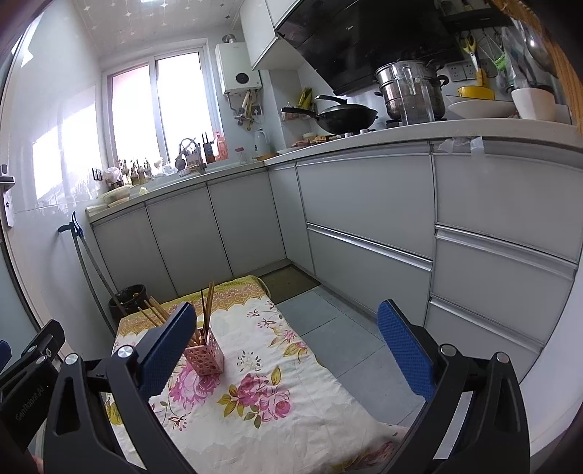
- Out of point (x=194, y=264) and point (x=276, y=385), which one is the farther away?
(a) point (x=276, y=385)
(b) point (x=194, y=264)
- b
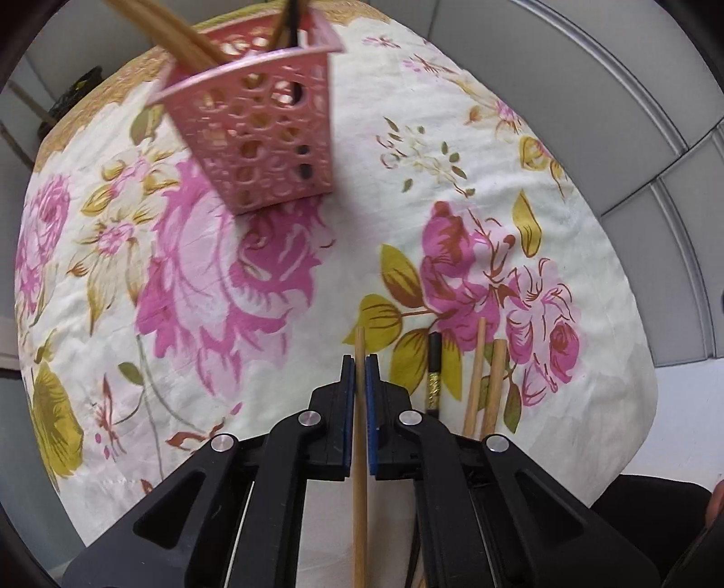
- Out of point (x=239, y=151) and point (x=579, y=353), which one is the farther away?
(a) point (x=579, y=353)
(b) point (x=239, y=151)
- a
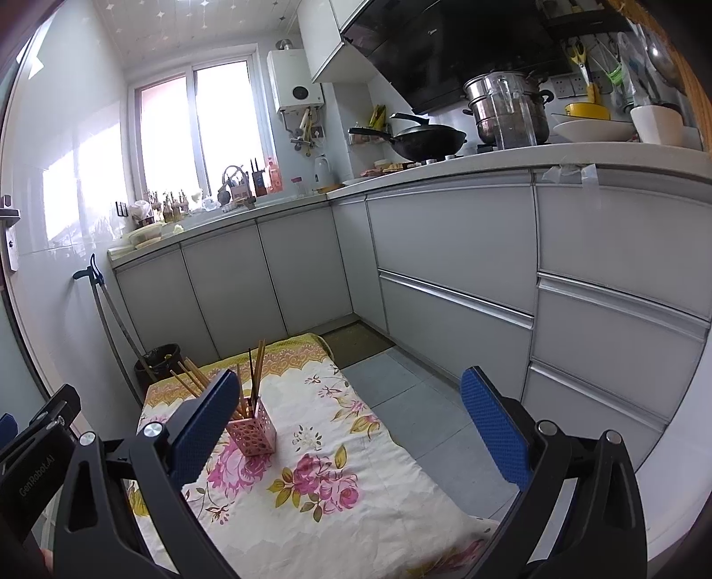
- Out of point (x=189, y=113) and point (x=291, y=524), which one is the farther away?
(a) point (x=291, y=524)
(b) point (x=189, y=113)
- b
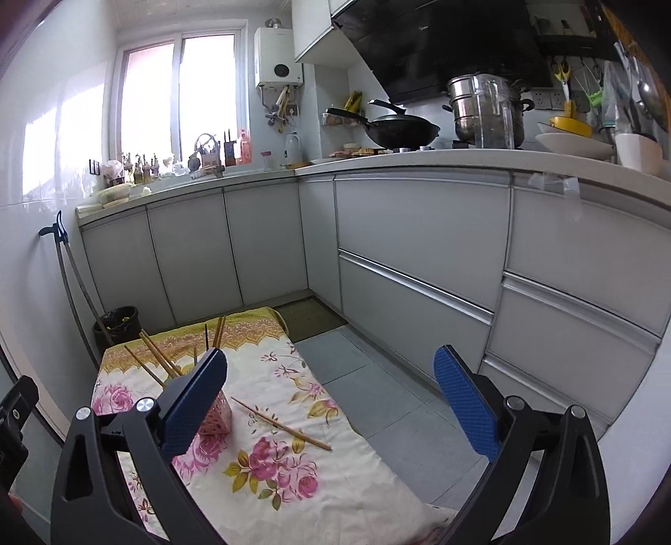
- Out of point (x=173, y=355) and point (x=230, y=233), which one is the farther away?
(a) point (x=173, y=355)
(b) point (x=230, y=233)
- b
